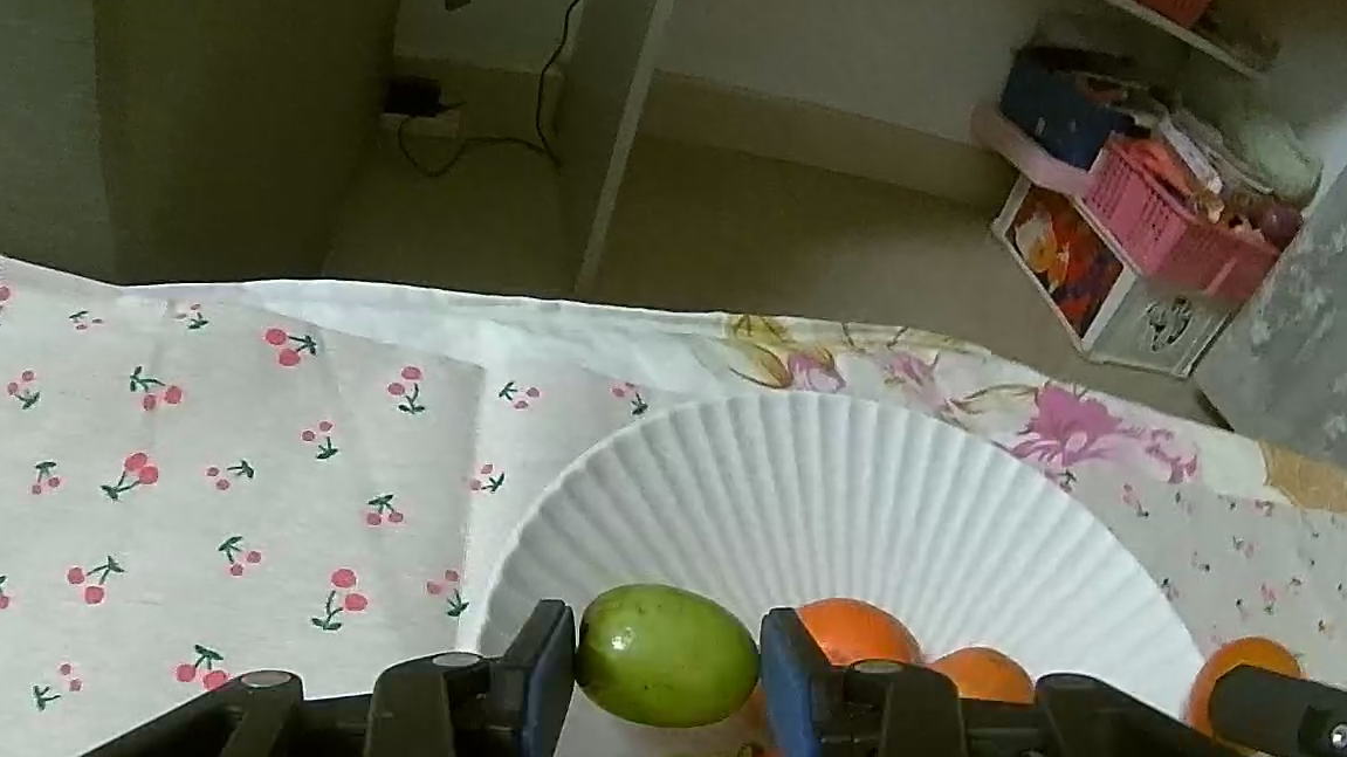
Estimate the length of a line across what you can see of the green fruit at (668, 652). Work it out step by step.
Actual span ≈ 2.5 cm
Endpoints: (657, 726), (678, 588)
Span in the image = √((678 − 657)² + (726 − 588)²) = 140 px
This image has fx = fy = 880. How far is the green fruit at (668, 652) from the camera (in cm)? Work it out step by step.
Depth = focal length × actual span / span in the image = 880 × 2.5 / 140 = 15.7 cm
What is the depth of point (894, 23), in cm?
112.2
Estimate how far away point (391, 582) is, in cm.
22.5
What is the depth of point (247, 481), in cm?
23.2
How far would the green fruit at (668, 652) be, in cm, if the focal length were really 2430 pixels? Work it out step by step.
Depth = focal length × actual span / span in the image = 2430 × 2.5 / 140 = 43.4 cm
